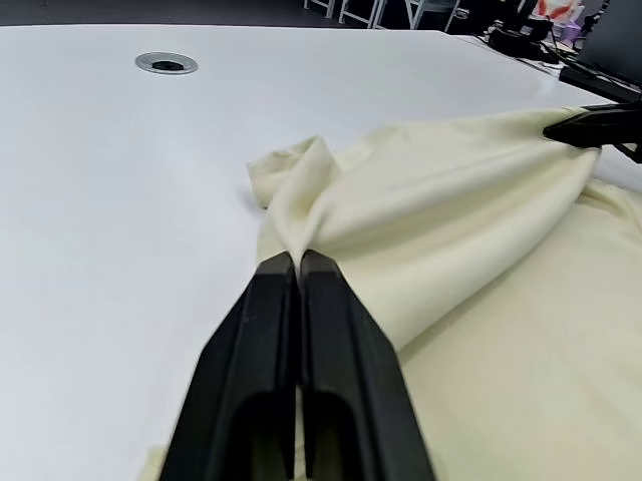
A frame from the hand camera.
Question: Is the surface at 189,81 in excess of 75 centimeters from the lens?
Answer: no

Question: quick q: the surface at 476,187 farther from cam than the surface at 417,142?
Answer: no

Question: How much more depth does the surface at 561,153 have than the surface at 375,343, in cm?
Answer: roughly 19.0 centimeters

Question: Please report the distance between the lens and the surface at 247,219. Answer in cm.
Answer: roughly 18.4 centimeters

Question: How far does the surface at 261,170 lie from the point of view of this shot, in cm?
Answer: roughly 19.0 centimeters

